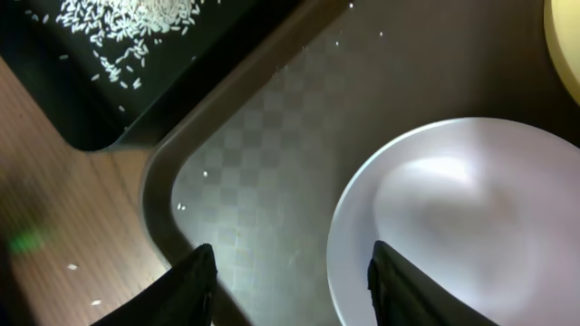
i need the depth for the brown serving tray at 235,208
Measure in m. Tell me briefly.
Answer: About 0.185 m from the camera.
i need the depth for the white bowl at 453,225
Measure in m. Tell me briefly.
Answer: About 0.161 m from the camera.
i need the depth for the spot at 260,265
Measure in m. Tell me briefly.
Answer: About 0.179 m from the camera.
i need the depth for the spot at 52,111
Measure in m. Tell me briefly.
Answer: About 0.175 m from the camera.
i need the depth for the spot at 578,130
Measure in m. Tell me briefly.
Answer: About 0.156 m from the camera.
